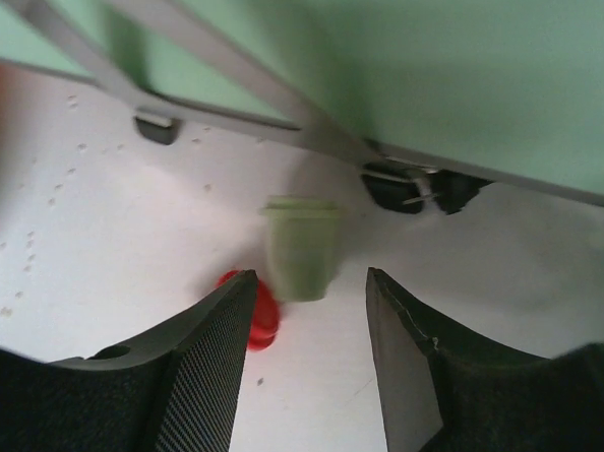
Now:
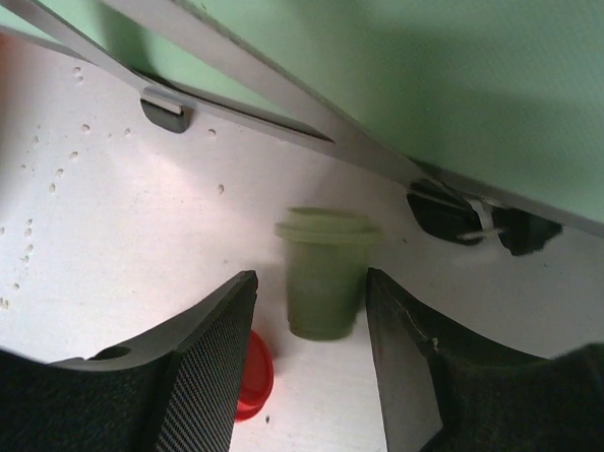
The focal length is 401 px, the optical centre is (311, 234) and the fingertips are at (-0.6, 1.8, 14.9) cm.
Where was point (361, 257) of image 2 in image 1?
[332, 229]
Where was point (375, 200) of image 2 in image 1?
[337, 183]
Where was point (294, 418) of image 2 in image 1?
[283, 379]
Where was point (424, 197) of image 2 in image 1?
[375, 175]
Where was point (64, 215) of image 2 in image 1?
[63, 226]
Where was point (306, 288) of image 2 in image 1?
[289, 258]
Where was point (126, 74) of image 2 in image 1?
[125, 90]
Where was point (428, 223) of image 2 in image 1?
[380, 198]
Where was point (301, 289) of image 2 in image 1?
[284, 259]
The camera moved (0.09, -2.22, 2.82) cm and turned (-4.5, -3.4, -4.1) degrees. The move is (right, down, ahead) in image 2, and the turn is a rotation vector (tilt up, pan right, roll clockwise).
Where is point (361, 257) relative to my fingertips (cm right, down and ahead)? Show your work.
In image 1: (332, 229)
Lens distortion: small
Without the rotation = (332, 229) rotated by (4.5, 3.4, 4.1) degrees = (358, 200)
Shift in y = 200 − 257 = -57 px
Pixels from centre = 200 − 234 = -34 px
Depth = (focal length × move down − pixels from centre × move ahead) ÷ shift = (401 × (-2.22) − (-34) × 2.82) ÷ (-57) = (-890.22 − (-95.88)) ÷ (-57) = -794.34 ÷ (-57) = 13.9 cm
Right of the camera = (x − centre x) × depth ÷ focal length = (361 − 311) × 13.9 ÷ 401 = 1.7 cm
Down from the camera = (y − centre y) × depth ÷ focal length = (257 − 234) × 13.9 ÷ 401 = 0.8 cm
Offset = (right, down, depth) − fingertips = (1.7, 0.8, 13.9) − (-0.6, 1.8, 14.9) = (2.3, -1.0, -1.0) cm
Would the fingertips close on that exact spot? maybe
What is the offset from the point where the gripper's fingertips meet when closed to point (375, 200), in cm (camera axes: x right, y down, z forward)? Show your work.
In image 1: (337, 183)
Lens distortion: small
Without the rotation = (337, 183) rotated by (4.5, 3.4, 4.1) degrees = (366, 153)
Shift in y = 153 − 200 = -47 px
Pixels from centre = 153 − 234 = -81 px
Depth = (focal length × move down − pixels from centre × move ahead) ÷ shift = (401 × (-2.22) − (-81) × 2.82) ÷ (-47) = (-890.22 − (-228.42)) ÷ (-47) = -661.8 ÷ (-47) = 14.1 cm
Right of the camera = (x − centre x) × depth ÷ focal length = (375 − 311) × 14.1 ÷ 401 = 2.3 cm
Down from the camera = (y − centre y) × depth ÷ focal length = (200 − 234) × 14.1 ÷ 401 = -1.2 cm
Offset = (right, down, depth) − fingertips = (2.3, -1.2, 14.1) − (-0.6, 1.8, 14.9) = (2.9, -3.0, -0.8) cm
Would the fingertips close on that exact spot? no
